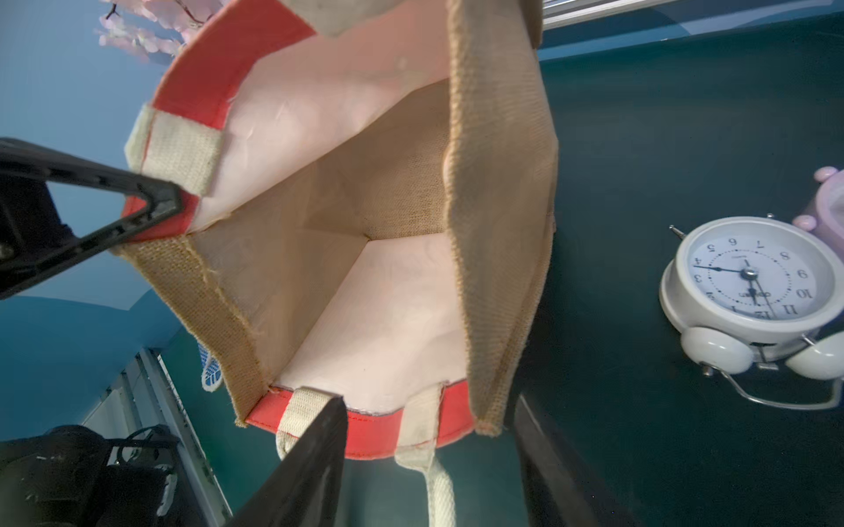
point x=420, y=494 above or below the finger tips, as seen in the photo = Below.
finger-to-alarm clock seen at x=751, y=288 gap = 23 centimetres.
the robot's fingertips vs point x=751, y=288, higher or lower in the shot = Lower.
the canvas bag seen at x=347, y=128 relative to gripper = 5 centimetres left, 7 centimetres up, 15 centimetres forward.
